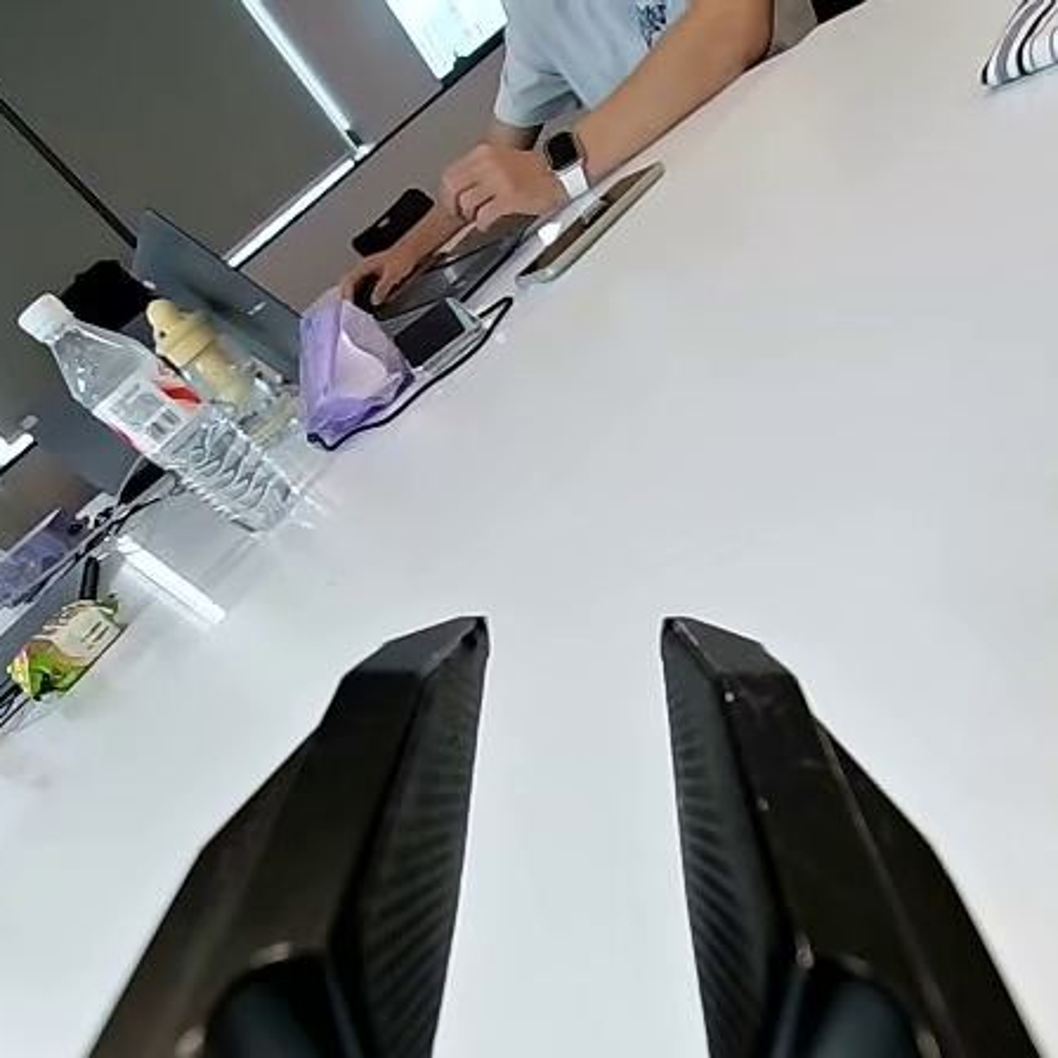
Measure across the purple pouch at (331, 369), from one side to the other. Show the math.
Physical span ≈ 9.0 cm
Edges: (303, 391), (382, 331)
Span in the image = √((382 − 303)² + (391 − 331)²) = 99 px
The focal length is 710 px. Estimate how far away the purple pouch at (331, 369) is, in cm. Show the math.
Distance = focal length × physical span / span in the image = 710 × 9.0 / 99 = 64.5 cm
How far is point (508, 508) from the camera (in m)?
0.371
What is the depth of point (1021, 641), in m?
0.166
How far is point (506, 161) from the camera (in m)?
0.829
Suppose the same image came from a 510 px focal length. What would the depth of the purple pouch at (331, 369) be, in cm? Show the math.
Distance = focal length × physical span / span in the image = 510 × 9.0 / 99 = 46.4 cm
